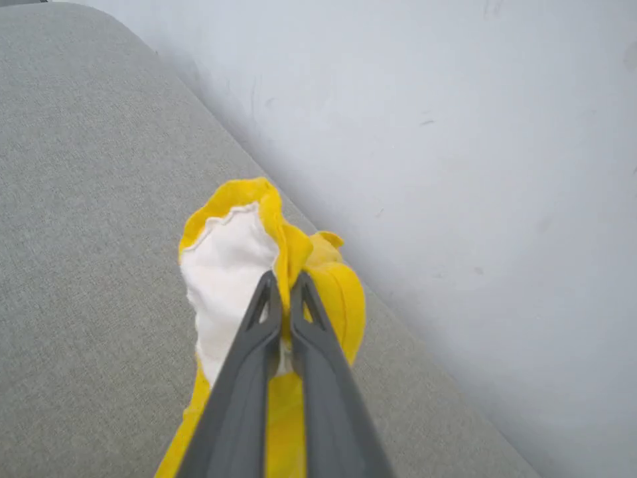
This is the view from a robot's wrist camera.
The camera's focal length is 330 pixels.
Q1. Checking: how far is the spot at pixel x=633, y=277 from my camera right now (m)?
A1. 0.277 meters

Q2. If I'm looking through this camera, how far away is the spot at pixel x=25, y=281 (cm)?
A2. 22.0 centimeters

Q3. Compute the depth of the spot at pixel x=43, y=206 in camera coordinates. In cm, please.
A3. 25.9 centimeters

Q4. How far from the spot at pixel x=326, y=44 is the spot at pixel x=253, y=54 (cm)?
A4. 14.2 centimeters

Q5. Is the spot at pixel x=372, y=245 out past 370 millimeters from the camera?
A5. yep

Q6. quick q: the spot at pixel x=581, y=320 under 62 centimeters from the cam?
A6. yep

